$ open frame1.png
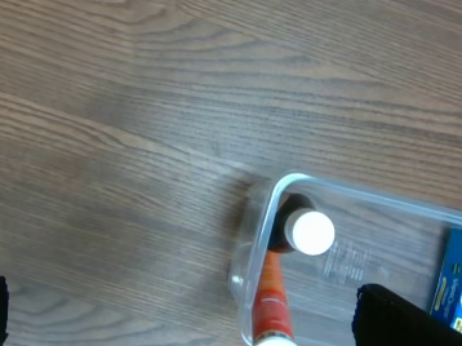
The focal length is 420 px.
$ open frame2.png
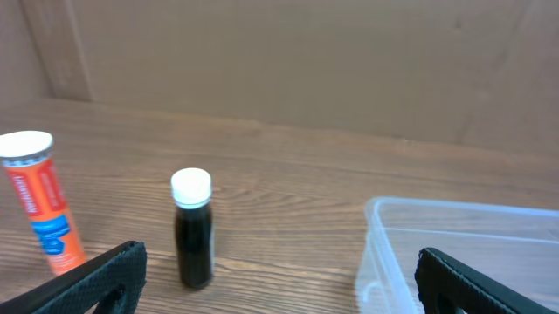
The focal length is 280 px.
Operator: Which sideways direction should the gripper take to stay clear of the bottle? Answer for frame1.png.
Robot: left
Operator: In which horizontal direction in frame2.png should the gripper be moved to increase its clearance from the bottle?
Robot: right
